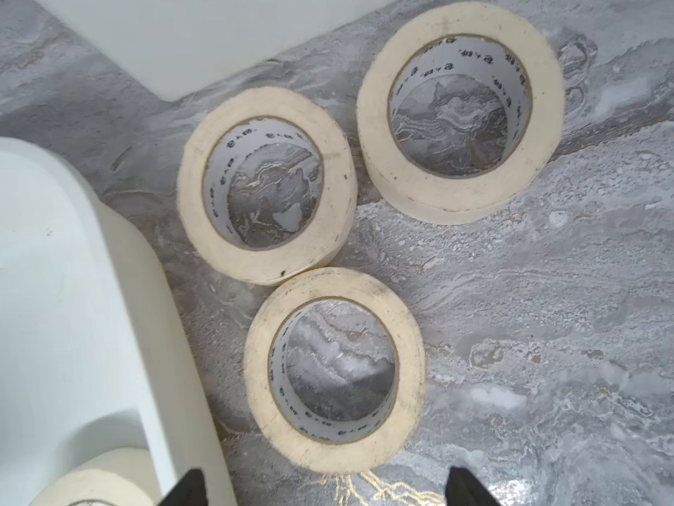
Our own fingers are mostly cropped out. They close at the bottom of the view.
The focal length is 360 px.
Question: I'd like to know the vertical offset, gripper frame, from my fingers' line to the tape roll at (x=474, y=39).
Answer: Roughly 11.4 cm up.

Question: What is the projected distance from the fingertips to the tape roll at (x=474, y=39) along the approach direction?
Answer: 19.4 cm along the approach axis.

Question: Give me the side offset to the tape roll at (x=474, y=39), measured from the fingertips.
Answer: Should be 8.5 cm to the right.

